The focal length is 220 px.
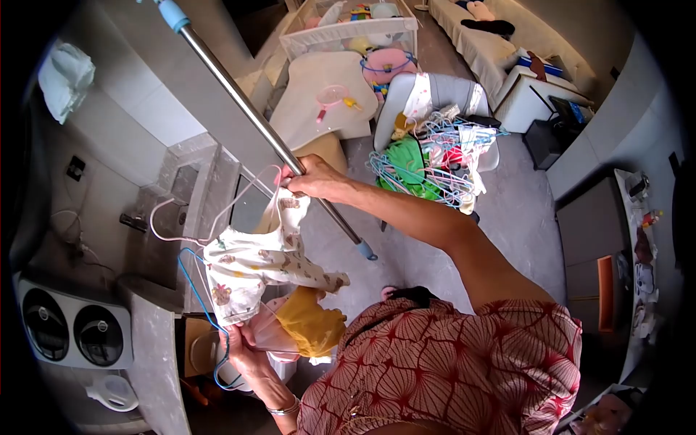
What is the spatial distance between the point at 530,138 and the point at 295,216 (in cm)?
177.8

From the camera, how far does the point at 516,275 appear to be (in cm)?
19.5

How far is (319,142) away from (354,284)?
88.9 centimetres

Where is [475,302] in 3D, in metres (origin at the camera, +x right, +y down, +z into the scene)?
(0.136, 0.092, 0.201)

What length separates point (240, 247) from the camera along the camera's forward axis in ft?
0.965

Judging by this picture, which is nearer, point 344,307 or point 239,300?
point 239,300

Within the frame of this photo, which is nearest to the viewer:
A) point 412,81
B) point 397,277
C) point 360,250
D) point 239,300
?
point 239,300

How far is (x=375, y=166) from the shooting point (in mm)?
857

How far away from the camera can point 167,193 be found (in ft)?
2.560

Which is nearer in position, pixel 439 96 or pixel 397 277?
pixel 439 96

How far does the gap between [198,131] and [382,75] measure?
1.207m

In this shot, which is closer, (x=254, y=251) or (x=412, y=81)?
(x=254, y=251)

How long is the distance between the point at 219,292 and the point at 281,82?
197.8cm

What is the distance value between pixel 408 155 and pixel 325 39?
58.10 inches

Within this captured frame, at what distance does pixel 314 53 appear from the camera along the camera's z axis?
1549 mm

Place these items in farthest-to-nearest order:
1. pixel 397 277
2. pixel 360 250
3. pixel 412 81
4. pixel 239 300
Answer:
pixel 397 277 > pixel 412 81 > pixel 360 250 > pixel 239 300

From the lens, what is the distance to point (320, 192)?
33.9cm

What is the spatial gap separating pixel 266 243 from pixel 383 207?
0.617 feet

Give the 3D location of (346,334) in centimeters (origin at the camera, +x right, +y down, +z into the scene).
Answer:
(-0.6, 24.8, 42.6)

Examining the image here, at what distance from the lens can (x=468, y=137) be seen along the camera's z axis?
770 mm

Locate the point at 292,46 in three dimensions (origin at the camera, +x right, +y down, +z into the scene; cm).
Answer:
(-49.9, -150.4, 149.0)

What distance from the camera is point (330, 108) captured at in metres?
1.255

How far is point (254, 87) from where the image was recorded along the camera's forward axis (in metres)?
1.273
